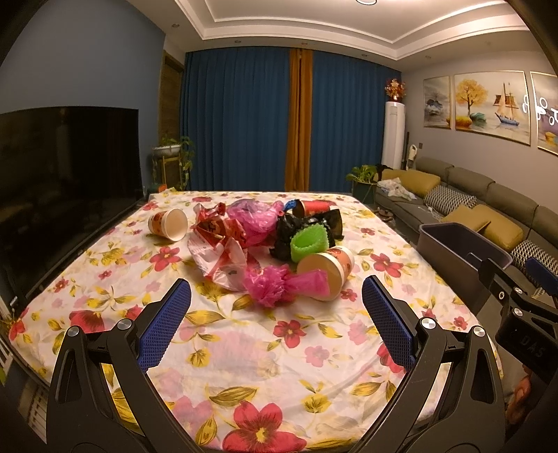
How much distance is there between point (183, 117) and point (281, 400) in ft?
11.567

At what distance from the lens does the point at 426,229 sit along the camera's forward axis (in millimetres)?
427

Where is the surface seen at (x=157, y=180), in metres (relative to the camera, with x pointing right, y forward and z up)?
(-1.298, 2.024, 0.456)

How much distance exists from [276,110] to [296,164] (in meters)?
0.901

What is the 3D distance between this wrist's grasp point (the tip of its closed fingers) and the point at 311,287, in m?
0.147

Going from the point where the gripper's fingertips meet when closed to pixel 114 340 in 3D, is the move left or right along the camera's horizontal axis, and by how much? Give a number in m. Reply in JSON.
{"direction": "left", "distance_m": 0.059}

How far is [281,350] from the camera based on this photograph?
21.6 centimetres

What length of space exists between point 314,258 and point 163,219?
0.329 m

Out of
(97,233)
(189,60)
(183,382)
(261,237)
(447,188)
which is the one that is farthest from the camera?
(189,60)

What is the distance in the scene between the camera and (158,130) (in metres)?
2.127

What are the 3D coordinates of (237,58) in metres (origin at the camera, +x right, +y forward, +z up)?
(-0.614, 2.536, 2.540)

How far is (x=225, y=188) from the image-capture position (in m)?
3.283

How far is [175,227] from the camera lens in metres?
0.443

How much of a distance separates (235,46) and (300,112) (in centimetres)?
154.4

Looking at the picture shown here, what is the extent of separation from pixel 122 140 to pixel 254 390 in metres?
1.795

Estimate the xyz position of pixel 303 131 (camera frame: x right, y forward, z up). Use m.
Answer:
(0.413, 3.048, 1.394)

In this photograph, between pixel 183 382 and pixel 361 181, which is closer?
pixel 183 382

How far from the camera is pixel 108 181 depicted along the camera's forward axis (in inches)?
45.71

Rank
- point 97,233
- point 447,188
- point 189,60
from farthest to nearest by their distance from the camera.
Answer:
point 189,60
point 447,188
point 97,233

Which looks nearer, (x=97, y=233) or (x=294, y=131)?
(x=97, y=233)

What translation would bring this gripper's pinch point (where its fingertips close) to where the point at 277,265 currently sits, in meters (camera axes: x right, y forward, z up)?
(0.001, 0.246, -0.042)

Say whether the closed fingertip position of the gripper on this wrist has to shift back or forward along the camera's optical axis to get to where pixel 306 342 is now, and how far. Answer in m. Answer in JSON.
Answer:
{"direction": "forward", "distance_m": 0.097}

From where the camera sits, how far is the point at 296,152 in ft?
10.383

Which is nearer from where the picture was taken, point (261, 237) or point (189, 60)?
point (261, 237)

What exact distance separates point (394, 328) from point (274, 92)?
339.8cm

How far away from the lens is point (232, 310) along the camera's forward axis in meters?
0.273

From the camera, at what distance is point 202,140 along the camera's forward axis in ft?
9.749
